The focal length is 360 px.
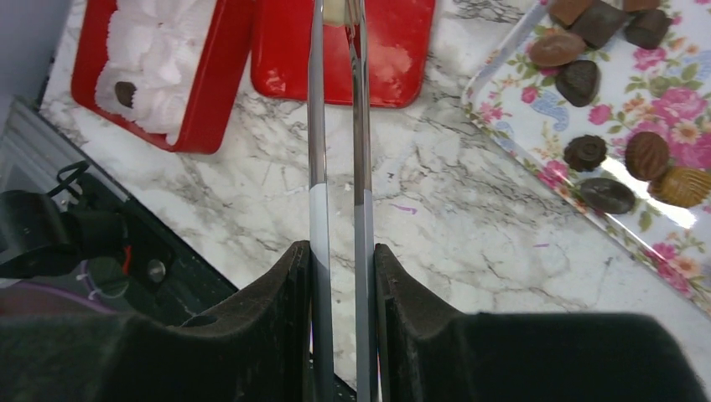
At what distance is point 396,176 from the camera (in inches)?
13.65

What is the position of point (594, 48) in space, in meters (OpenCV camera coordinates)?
(0.179, -0.116, 0.271)

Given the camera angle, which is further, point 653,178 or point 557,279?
point 557,279

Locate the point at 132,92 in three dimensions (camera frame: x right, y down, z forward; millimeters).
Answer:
(-268, -132, 429)

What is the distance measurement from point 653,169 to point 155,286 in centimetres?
53.7

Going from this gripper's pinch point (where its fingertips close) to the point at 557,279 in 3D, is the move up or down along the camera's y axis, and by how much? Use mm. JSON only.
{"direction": "down", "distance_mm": 45}

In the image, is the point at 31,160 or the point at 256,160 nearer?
the point at 256,160

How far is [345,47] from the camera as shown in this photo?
1.149 ft

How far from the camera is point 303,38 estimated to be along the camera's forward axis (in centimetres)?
36.7

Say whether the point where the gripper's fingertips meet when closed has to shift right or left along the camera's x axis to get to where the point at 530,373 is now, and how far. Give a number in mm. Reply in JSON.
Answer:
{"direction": "right", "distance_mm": 20}

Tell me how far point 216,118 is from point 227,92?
3.1 cm

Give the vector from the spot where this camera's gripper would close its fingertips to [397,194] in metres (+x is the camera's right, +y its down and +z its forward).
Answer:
(0.043, -0.027, 0.198)

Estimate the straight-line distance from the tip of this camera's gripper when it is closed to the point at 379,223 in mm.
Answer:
209

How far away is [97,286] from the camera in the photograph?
0.51 meters

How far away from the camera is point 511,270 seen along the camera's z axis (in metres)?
0.32

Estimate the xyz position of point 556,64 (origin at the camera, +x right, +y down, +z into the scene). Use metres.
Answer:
(0.151, -0.106, 0.274)

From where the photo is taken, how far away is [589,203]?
10.77 inches

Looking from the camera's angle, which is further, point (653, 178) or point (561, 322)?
point (653, 178)

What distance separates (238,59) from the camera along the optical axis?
38.5 cm

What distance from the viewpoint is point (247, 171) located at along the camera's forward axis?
40.8 centimetres

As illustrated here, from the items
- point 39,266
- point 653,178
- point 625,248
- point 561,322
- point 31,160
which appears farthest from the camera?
point 31,160

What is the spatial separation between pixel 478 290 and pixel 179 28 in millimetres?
420

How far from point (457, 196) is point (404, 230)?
0.06 meters

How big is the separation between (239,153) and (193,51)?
0.397 ft

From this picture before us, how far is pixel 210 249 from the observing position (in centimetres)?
43.6

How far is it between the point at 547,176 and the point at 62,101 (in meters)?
0.63

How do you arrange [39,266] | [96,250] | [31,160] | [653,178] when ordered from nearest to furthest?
[653,178]
[39,266]
[96,250]
[31,160]
